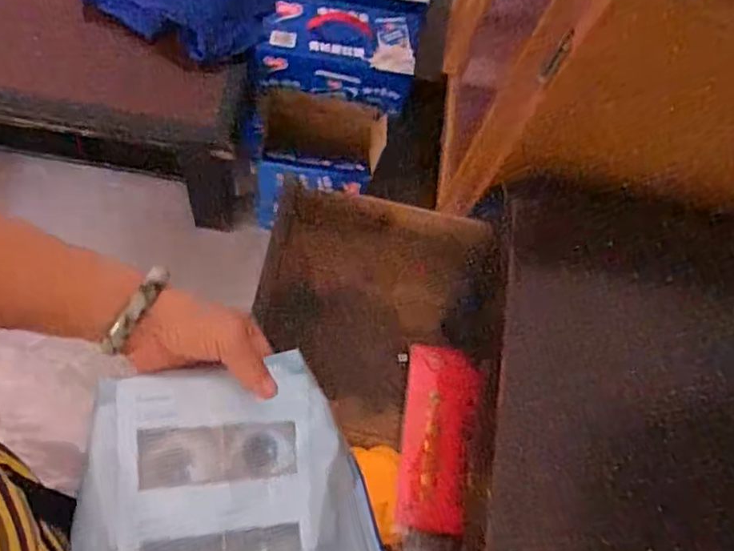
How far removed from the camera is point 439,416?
62.9cm

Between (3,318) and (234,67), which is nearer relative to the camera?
(3,318)

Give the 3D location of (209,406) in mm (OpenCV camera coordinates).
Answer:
(-114, 95, 429)

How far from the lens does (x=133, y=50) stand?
3.950 ft

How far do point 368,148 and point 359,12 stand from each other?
0.789 ft

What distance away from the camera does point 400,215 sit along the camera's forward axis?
651 mm

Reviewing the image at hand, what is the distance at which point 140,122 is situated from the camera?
3.511 ft

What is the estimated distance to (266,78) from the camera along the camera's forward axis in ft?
3.96

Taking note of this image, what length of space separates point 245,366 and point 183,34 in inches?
36.33

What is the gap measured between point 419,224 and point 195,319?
0.31 metres

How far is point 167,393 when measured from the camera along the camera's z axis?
1.361ft

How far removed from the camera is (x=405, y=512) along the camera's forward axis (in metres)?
0.58

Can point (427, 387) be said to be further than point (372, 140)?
No

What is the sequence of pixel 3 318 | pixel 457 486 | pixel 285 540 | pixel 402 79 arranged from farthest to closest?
pixel 402 79 → pixel 457 486 → pixel 285 540 → pixel 3 318

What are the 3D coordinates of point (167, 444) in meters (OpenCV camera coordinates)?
(-0.139, 0.119, 0.407)

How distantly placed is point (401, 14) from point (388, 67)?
0.448 feet

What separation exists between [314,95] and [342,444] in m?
0.87

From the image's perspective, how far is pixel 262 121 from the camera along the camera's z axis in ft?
4.23

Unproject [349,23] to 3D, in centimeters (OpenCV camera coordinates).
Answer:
(-4.0, -44.2, 117.2)

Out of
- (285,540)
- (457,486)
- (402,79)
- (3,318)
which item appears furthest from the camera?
(402,79)

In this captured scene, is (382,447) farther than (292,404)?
Yes

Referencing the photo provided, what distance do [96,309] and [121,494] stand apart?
12.6 centimetres

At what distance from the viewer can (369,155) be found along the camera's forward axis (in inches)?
50.76
